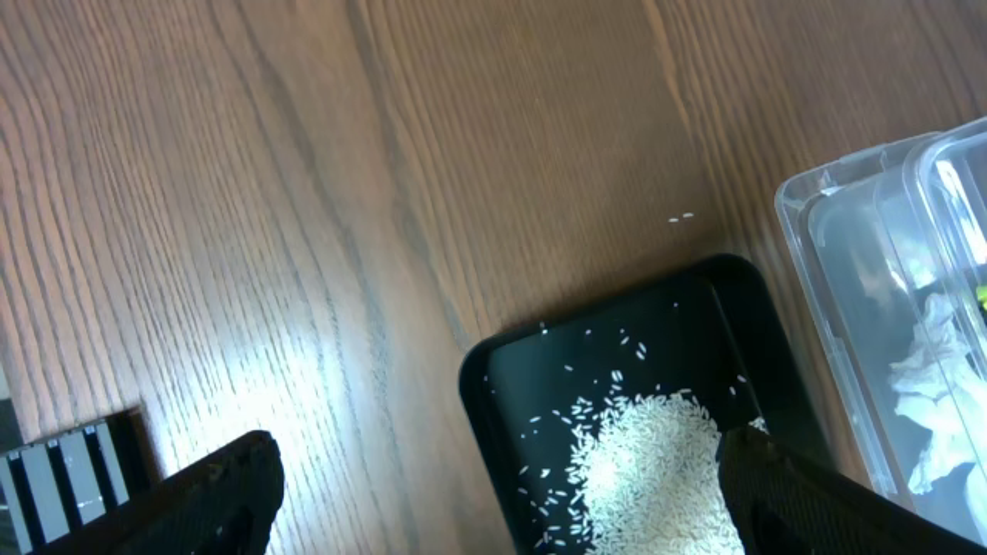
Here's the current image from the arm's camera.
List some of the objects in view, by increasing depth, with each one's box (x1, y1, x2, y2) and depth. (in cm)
clear plastic container: [776, 119, 987, 546], 28.0 cm
white crumpled tissue: [888, 293, 987, 541], 29.5 cm
black tray: [460, 254, 831, 553], 32.1 cm

